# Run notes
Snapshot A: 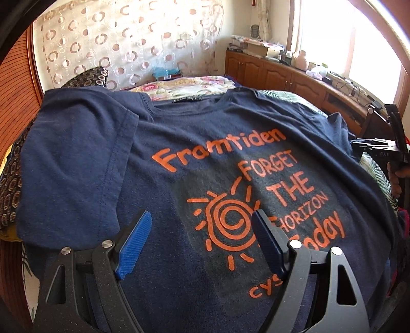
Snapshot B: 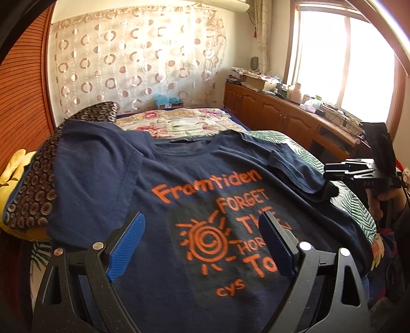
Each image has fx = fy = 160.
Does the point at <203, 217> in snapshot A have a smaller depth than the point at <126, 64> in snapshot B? Yes.
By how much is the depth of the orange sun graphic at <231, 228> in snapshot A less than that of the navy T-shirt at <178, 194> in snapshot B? 10.5 centimeters.
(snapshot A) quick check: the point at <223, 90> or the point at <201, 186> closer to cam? The point at <201, 186>.
